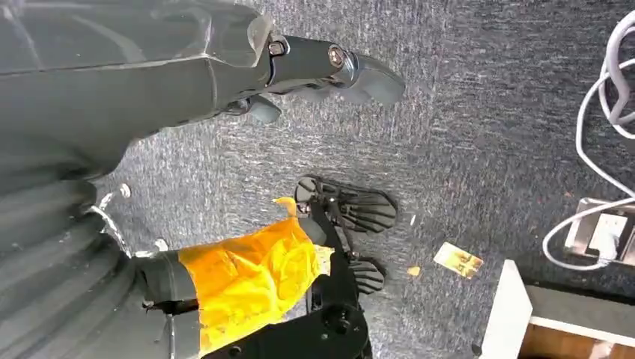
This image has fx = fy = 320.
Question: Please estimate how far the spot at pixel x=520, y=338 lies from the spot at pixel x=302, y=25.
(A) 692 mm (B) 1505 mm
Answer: (A) 692 mm

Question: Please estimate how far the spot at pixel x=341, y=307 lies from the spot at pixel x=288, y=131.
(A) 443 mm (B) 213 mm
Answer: (A) 443 mm

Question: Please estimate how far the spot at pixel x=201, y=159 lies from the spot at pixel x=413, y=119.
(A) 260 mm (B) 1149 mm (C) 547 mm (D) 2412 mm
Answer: (C) 547 mm

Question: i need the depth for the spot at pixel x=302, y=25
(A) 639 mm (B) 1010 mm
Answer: (A) 639 mm

